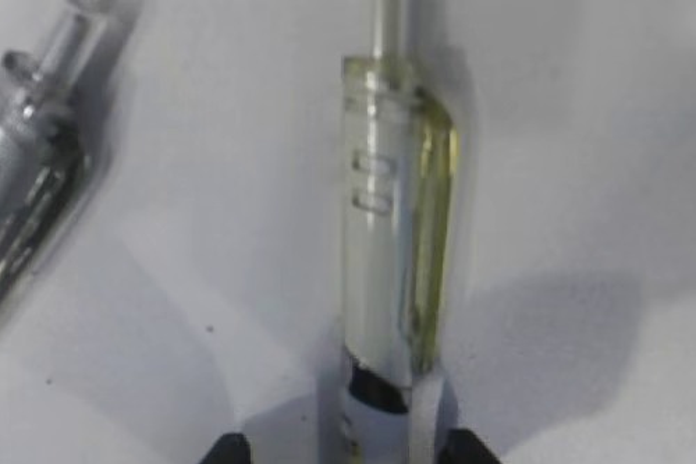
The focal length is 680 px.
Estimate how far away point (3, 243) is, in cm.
9.9
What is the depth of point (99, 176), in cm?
10.1
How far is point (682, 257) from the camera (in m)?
0.105
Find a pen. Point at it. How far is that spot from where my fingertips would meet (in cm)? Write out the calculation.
Where the fingertips would meet: pixel (341, 451), depth ≈ 12.1 cm
Pen: pixel (398, 133), depth ≈ 9.1 cm
Forward = object depth - fingertip depth = 9.1 - 12.1 = -3.0 cm
Right of the fingertips ≈ 0.8 cm
Down from the fingertips ≈ -4.9 cm
Straight-line distance = sqrt(forward^2 + right^2 + down^2) = sqrt((-3.0)^2 + 0.8^2 + (-4.9)^2) = 5.8 cm
